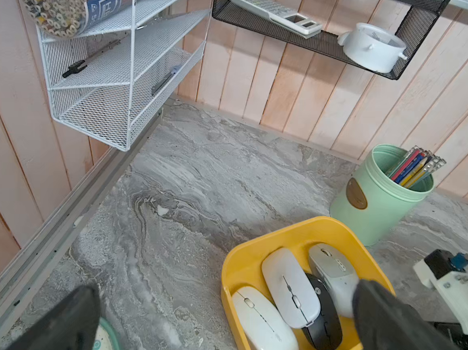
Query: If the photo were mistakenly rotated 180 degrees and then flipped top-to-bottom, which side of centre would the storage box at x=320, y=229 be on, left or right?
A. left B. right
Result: A.
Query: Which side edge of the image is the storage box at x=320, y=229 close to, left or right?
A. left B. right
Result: B.
